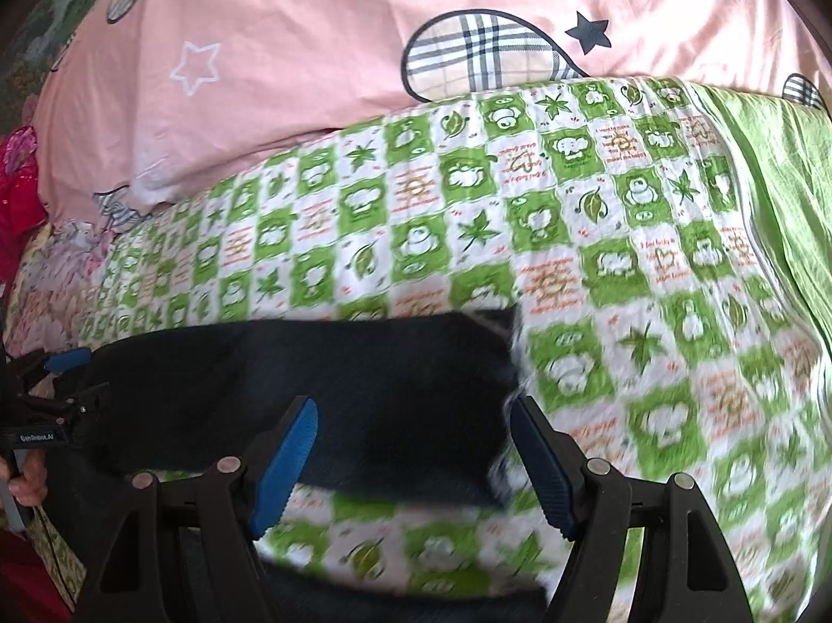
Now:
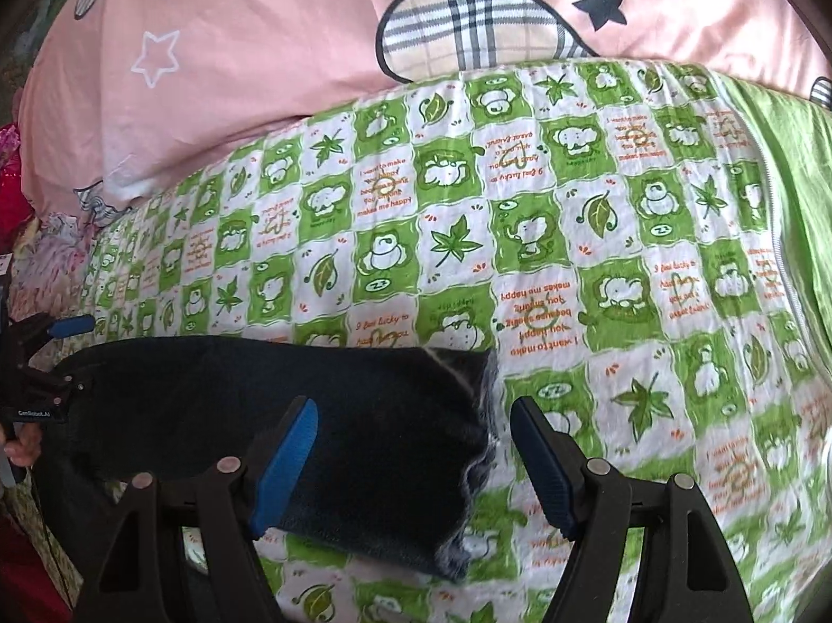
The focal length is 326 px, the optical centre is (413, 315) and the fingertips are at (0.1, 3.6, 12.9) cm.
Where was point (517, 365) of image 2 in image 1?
[537, 321]
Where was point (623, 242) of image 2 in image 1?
[613, 226]
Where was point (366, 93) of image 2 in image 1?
[390, 110]
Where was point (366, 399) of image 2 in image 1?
[407, 360]
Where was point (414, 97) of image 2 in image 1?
[436, 114]
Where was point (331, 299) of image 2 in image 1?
[372, 282]
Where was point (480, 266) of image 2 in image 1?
[500, 249]
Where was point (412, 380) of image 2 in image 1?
[450, 338]
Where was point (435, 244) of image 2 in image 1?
[461, 233]
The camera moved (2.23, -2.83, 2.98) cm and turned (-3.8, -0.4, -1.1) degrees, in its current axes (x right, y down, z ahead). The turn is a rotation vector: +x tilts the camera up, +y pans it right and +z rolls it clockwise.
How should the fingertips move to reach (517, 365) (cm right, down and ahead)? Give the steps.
In image 1: (537, 321)
Lens distortion: small
Without the rotation = (537, 321) rotated by (3.8, 0.4, 1.1) degrees = (540, 302)
Shift in y = 302 - 365 = -63 px
Pixels from centre = 302 - 315 = -13 px
Depth = (focal length * move down - pixels from centre * move ahead) / shift = (326 * (-2.83) - (-13) * 2.98) / (-63) = (-922.58 - (-38.74)) / (-63) = -883.84 / (-63) = 14.0 cm
Right of the camera: about 4.7 cm
Down from the camera: about 2.3 cm
Offset = (right, down, depth) - fingertips = (4.7, 2.3, 14.0) - (0.1, 3.6, 12.9) = (4.6, -1.3, 1.1) cm
Between the fingers? maybe
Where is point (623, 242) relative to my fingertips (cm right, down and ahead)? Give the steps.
In image 1: (613, 226)
Lens distortion: too large to triangulate
Depth: about 13.9 cm
Right of the camera: about 10.8 cm
Down from the camera: about -3.7 cm
Offset = (right, down, depth) - fingertips = (10.8, -3.7, 13.9) - (0.1, 3.6, 12.9) = (10.7, -7.3, 1.0) cm
Between the fingers? no
